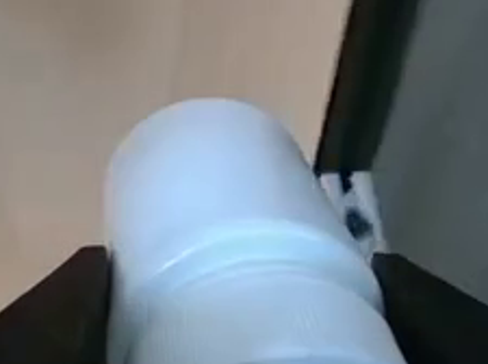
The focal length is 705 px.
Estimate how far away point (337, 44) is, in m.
0.220
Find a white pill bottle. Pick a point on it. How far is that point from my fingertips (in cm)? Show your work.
Where the fingertips would meet: at (251, 291), depth ≈ 11.0 cm
White pill bottle: at (252, 317), depth ≈ 7.9 cm
Forward = object depth - fingertip depth = 7.9 - 11.0 = -3.1 cm
Right of the fingertips ≈ -0.3 cm
Down from the fingertips ≈ -0.2 cm
Distance = sqrt(forward^2 + right^2 + down^2) = sqrt((-3.1)^2 + (-0.3)^2 + (-0.2)^2) = 3.1 cm
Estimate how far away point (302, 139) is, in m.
0.233
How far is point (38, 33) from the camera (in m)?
0.185
